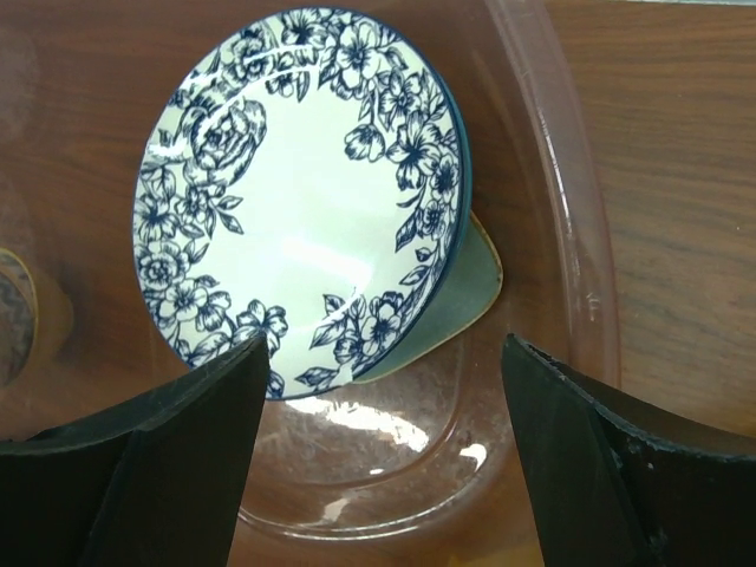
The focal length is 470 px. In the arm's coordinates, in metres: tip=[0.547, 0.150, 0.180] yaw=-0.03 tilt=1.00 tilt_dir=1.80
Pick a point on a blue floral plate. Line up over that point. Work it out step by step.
Blue floral plate: at (302, 200)
Going straight down, the gripper lands at: (475, 336)
Error right in the picture: about -0.084 m
Error up in the picture: about 0.079 m
Picture right, in the arm's axes = (cos(yaw), sin(yaw)) = (cos(-0.03), sin(-0.03)) = (1.000, -0.030)
Picture up, in the arm's axes = (-sin(yaw), cos(yaw)) = (0.030, 1.000)
Move = error right * picture right + error up * picture up = -0.084 * (1.000, -0.030) + 0.079 * (0.030, 1.000) = (-0.082, 0.082) m
Goal = tip + move = (0.547, 0.150) + (-0.082, 0.082) = (0.465, 0.232) m
Distance to move = sqrt((-0.082)^2 + 0.082^2) = 0.116 m
Lined up before the move (within 0.02 m)? 0.116 >= 0.02, so no
